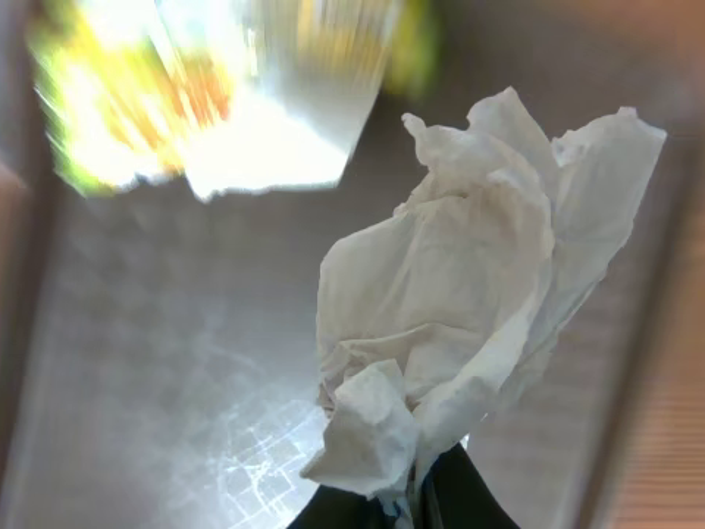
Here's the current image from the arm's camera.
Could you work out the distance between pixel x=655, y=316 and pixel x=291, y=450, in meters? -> Best guess: 0.217m.
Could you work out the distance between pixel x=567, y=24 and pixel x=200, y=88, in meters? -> Best guess: 0.181m.
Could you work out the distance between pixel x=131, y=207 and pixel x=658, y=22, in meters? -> Best guess: 0.283m.
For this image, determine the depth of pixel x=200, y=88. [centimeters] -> About 18.3cm.
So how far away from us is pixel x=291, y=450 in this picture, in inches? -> Its depth is about 9.4in.
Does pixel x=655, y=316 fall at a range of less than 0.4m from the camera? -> Yes
